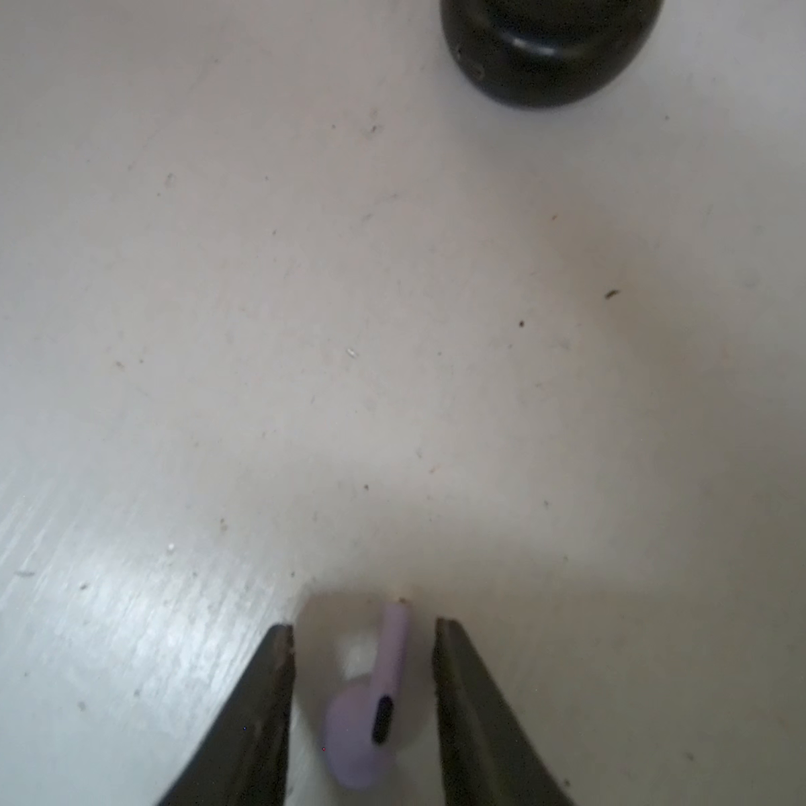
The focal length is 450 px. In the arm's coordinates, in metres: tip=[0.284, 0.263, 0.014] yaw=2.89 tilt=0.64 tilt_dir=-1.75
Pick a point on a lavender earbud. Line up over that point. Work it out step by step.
Lavender earbud: at (359, 714)
Going straight down, the gripper lands at: (360, 640)
Error right in the picture ~ 0.000 m
Error up in the picture ~ -0.015 m
Picture right, in the arm's axes = (cos(yaw), sin(yaw)) = (cos(2.89), sin(2.89)) = (-0.969, 0.249)
Picture up, in the arm's axes = (-sin(yaw), cos(yaw)) = (-0.249, -0.969)
Move = error right * picture right + error up * picture up = 0.000 * (-0.969, 0.249) + (-0.015) * (-0.249, -0.969) = (0.004, 0.015) m
New position = tip + move = (0.284, 0.263) + (0.004, 0.015) = (0.288, 0.278) m
Length of the move = sqrt(0.004**2 + 0.015**2) = 0.016 m
Lined up already (within 0.02 m)? 0.016 < 0.02, so yes
